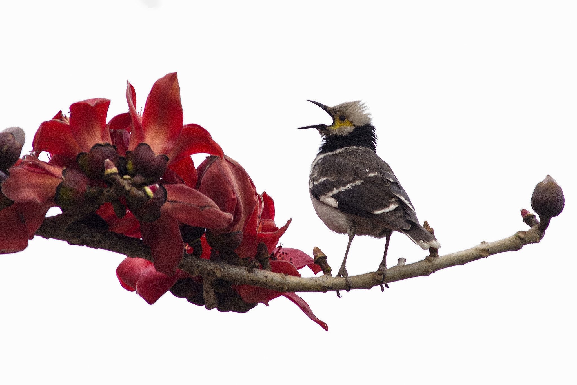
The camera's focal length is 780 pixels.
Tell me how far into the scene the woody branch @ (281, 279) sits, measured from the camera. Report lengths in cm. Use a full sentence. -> The woody branch @ (281, 279) appears at a camera distance of 93.6 cm.
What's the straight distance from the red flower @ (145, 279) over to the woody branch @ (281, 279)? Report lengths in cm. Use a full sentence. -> The woody branch @ (281, 279) lies at a distance from the red flower @ (145, 279) of about 16.5 cm.
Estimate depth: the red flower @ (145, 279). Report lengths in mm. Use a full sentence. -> Relative to the camera, the red flower @ (145, 279) sits at a depth of 942 mm.
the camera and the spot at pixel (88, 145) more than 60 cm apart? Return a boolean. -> True
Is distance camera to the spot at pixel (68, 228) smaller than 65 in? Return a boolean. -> True
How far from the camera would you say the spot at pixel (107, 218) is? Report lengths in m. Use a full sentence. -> From where the picture was taken, the spot at pixel (107, 218) is about 0.891 m away.
